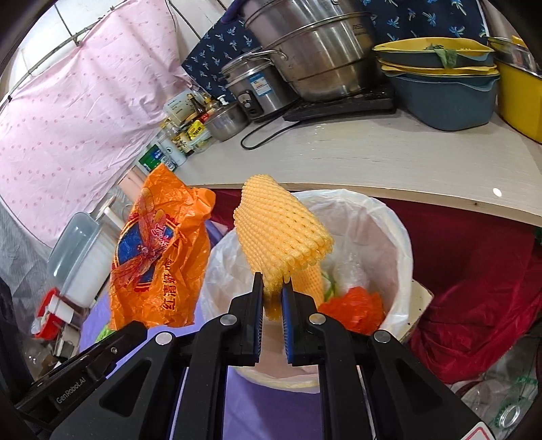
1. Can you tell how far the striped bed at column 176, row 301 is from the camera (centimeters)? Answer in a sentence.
I can't spot any striped bed.
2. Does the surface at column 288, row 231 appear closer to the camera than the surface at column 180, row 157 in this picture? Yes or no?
yes
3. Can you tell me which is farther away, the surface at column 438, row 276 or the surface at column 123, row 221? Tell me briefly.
Looks like the surface at column 123, row 221.
